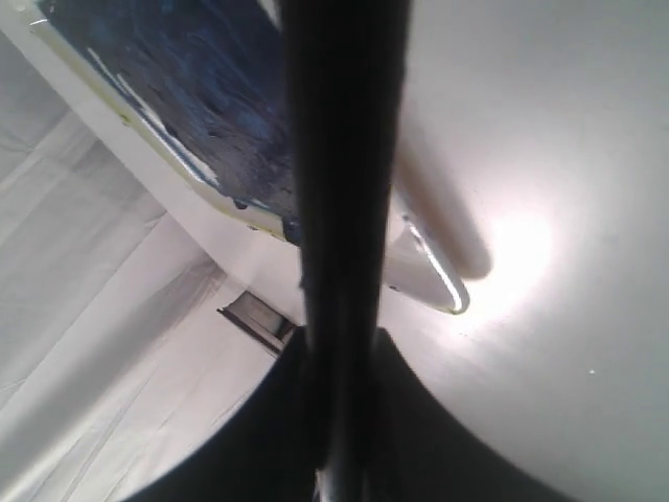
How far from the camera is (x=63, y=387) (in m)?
0.862

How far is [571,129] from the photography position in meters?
0.111

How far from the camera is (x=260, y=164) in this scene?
0.855 feet

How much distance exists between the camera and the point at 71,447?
965 mm

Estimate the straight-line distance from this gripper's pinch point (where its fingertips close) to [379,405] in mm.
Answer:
41

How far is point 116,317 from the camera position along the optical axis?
88.3 centimetres

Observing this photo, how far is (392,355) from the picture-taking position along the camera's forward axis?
0.094 meters

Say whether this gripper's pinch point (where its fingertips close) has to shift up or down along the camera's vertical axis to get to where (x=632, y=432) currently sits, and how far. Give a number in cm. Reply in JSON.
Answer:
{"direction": "down", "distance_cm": 6.1}

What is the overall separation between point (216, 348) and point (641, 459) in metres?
1.090

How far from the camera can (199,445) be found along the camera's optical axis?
1445 millimetres

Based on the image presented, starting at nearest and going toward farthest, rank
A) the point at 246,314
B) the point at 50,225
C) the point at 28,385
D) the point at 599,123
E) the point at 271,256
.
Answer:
the point at 599,123, the point at 271,256, the point at 50,225, the point at 28,385, the point at 246,314

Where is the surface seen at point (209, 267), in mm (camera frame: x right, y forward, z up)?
(-250, 1035, -80)

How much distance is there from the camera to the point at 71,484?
102.9cm

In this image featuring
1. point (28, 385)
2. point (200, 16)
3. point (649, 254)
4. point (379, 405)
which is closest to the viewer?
point (379, 405)

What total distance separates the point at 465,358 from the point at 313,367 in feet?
0.830

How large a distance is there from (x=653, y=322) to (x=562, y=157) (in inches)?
2.64

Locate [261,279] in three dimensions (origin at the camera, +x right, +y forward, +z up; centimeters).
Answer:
(-9.6, 68.6, -7.0)

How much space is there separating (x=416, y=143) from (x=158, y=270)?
82.8 cm

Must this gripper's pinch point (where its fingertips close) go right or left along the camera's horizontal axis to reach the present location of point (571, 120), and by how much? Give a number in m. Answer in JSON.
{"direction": "right", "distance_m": 0.048}

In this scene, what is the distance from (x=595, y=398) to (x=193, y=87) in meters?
0.227

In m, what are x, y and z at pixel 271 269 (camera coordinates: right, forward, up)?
(-0.068, 0.558, -0.045)

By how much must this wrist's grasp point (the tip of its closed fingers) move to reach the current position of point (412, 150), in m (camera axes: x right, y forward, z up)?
(0.023, 0.040, 0.056)

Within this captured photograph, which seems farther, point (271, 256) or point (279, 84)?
point (271, 256)

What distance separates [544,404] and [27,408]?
817mm

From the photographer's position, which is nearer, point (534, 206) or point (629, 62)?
point (629, 62)

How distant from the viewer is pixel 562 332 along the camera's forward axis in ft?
0.645

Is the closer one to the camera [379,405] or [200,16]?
[379,405]
